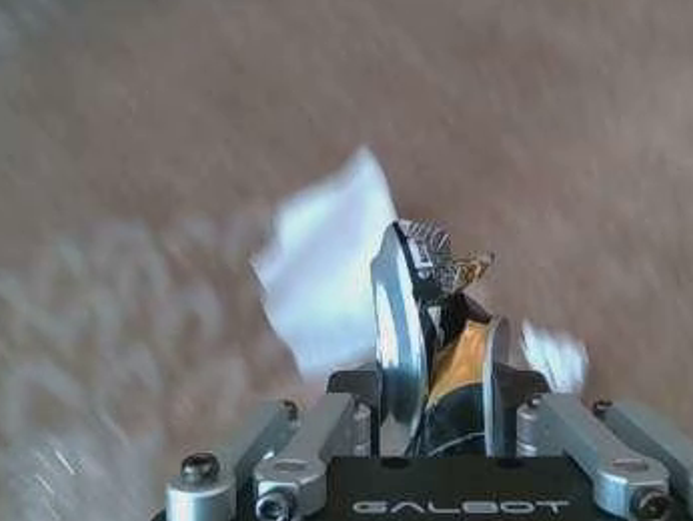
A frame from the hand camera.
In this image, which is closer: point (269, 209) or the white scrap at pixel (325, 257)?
white scrap at pixel (325, 257)

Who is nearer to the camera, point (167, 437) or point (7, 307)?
point (167, 437)

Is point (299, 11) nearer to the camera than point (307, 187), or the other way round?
point (307, 187)

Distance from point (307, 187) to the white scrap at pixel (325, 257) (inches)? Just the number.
4.5

